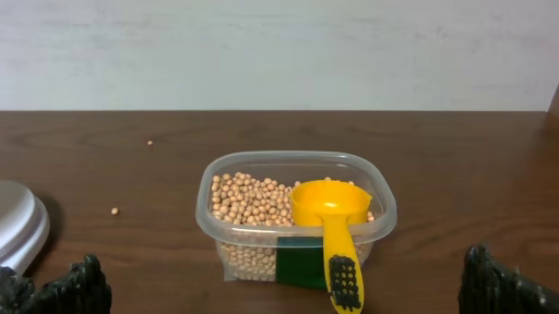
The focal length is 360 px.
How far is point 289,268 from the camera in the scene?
0.274m

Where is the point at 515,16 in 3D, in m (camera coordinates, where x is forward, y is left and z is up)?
(0.570, -0.377, 0.224)

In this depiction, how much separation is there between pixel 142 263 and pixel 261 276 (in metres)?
0.113

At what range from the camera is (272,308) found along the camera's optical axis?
0.280 meters

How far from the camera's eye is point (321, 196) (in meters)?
0.316

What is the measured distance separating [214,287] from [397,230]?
0.628 ft

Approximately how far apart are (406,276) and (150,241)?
0.793ft

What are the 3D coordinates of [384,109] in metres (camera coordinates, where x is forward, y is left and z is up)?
(0.636, -0.188, 0.085)

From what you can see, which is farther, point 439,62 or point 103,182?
point 439,62

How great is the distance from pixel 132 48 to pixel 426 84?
0.491m

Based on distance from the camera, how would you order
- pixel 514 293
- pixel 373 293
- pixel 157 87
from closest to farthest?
pixel 514 293
pixel 373 293
pixel 157 87

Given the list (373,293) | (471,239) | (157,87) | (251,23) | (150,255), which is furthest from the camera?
(157,87)

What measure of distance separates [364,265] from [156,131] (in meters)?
0.375

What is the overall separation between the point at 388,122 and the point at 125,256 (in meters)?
0.448

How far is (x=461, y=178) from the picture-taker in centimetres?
45.1

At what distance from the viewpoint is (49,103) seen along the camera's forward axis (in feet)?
1.934

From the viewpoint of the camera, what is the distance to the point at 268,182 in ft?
1.112

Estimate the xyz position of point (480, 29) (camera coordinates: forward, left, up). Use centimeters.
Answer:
(57.7, -32.6, 20.6)

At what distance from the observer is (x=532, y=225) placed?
0.373m

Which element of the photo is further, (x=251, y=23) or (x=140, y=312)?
(x=251, y=23)

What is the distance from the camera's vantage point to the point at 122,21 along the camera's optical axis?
53.5 centimetres

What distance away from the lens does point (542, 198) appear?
415mm

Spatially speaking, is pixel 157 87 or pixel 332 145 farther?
pixel 157 87
